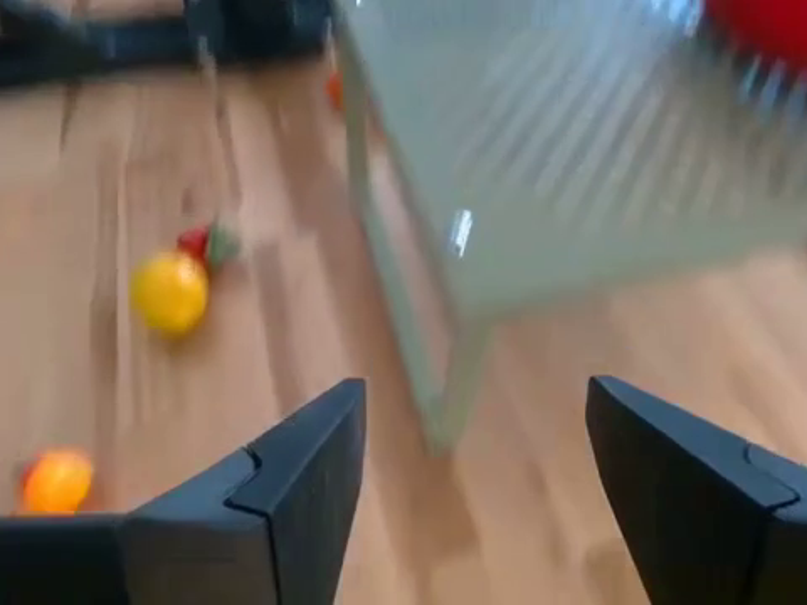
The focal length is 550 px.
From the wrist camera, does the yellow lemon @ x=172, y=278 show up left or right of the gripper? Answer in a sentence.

To center on the yellow lemon @ x=172, y=278, the arm must translate left.

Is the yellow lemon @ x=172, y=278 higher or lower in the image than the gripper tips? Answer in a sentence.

In the image, the yellow lemon @ x=172, y=278 appears higher than the gripper tips.

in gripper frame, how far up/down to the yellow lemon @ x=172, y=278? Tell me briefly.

Shift 4.2 centimeters down.

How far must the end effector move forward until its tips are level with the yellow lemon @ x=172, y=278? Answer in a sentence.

The approach-axis offset between the TCP and the yellow lemon @ x=172, y=278 is 20.4 centimeters.

